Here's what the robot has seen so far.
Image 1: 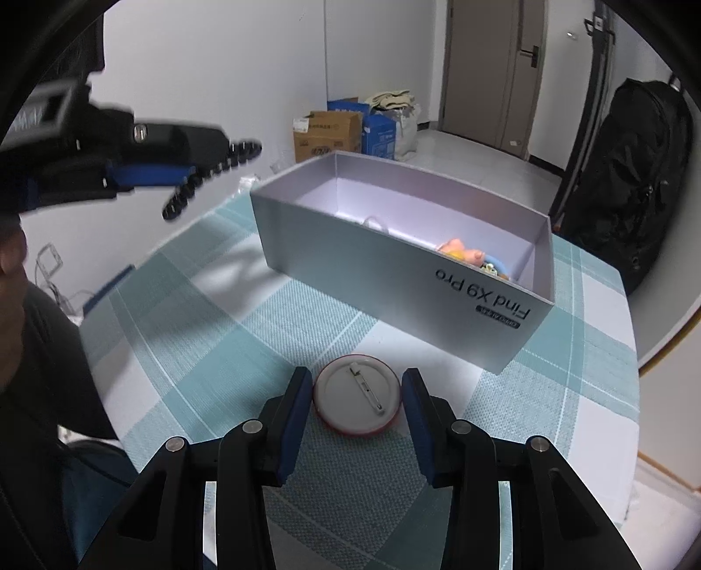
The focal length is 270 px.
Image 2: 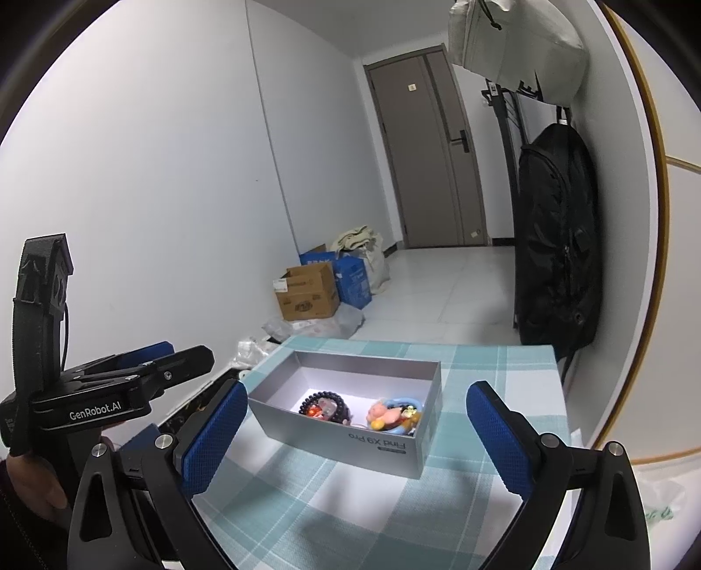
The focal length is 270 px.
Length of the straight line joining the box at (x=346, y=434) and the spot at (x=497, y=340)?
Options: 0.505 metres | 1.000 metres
1.000 metres

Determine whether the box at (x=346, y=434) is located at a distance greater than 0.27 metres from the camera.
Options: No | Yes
No

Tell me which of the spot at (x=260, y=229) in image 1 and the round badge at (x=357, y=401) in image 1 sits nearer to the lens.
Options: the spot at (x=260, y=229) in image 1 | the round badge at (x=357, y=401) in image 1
the round badge at (x=357, y=401) in image 1

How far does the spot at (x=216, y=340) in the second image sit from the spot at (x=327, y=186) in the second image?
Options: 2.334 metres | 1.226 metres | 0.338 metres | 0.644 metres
1.226 metres

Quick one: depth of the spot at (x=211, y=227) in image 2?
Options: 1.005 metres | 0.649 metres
1.005 metres

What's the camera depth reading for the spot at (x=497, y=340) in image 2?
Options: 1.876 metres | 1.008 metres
1.008 metres

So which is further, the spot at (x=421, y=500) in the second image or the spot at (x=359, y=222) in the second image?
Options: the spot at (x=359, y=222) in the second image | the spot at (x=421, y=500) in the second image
the spot at (x=359, y=222) in the second image

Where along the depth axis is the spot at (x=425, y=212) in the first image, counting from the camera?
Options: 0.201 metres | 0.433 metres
0.201 metres

